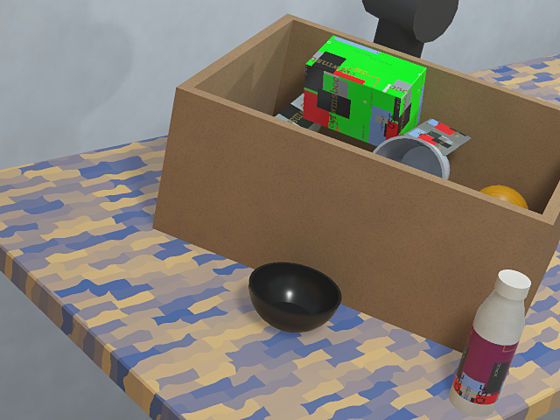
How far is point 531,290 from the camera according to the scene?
119.2cm

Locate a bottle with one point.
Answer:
[491, 346]

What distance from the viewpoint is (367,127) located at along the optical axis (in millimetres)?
1359

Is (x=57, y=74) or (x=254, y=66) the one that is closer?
(x=254, y=66)

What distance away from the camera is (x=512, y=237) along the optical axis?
1.137 metres

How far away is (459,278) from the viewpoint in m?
1.177

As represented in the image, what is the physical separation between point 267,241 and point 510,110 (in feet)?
1.148

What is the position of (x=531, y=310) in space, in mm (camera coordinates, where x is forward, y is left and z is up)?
(1307, -275, -110)

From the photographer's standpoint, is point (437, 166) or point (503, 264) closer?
point (503, 264)

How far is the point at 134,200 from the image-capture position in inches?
52.85

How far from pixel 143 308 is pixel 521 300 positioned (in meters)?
0.364

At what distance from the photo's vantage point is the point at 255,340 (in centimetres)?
115.7

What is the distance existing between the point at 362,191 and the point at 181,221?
21.5 centimetres

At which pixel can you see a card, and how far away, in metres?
(439, 136), 1.358 metres

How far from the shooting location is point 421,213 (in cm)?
116.5

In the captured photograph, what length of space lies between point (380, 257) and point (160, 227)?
0.819 feet

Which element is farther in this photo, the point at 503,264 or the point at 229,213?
the point at 229,213

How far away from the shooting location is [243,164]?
1.222m

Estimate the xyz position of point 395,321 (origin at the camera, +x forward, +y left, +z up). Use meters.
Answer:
(1.225, -0.118, -0.114)
